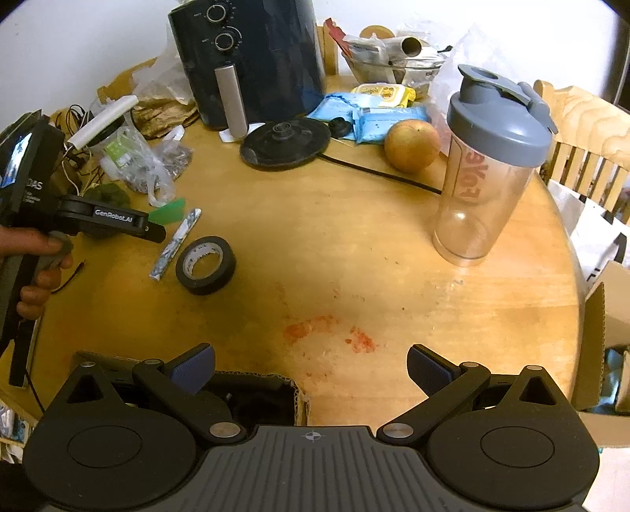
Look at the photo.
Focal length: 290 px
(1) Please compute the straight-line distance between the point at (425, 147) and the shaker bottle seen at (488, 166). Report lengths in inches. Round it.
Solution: Around 7 inches
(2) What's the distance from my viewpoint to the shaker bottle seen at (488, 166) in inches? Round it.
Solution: Around 7 inches
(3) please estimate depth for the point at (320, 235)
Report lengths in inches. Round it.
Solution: Around 13 inches
